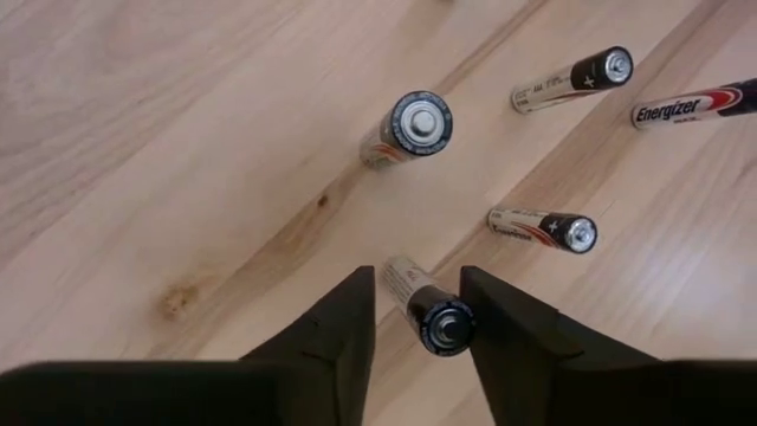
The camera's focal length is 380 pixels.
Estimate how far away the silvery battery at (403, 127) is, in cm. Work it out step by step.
True size: about 1.2 cm
Edge pixels: (397, 103), (412, 158)
Size in pixels = sqrt((412 - 397)^2 + (158 - 103)^2) = 57 px
Depth = focal length * true size / size in pixels = 380 * 1.2 / 57 = 8.0 cm
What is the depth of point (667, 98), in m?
0.138
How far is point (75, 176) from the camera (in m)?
0.110
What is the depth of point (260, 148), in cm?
12.0
